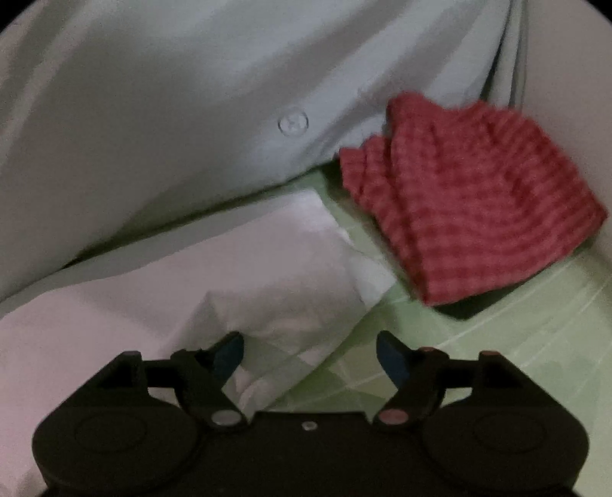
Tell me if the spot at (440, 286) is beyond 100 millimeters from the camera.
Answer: yep
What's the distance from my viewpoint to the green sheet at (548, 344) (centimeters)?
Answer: 14.8 centimeters
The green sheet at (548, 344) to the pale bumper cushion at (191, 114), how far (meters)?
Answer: 0.338 meters
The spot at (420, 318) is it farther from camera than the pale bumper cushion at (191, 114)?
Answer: nope
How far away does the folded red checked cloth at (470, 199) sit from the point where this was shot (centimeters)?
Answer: 19.5 centimeters
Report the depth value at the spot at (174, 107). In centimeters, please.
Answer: 19.3 centimeters
